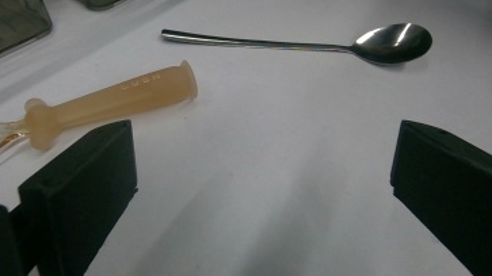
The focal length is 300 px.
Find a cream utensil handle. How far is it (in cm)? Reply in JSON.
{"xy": [161, 88], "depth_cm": 15.2}
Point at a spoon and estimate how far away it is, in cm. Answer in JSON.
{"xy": [393, 43], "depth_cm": 20.2}
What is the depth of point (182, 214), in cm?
12.7
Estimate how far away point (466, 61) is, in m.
0.23
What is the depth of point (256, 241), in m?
0.12
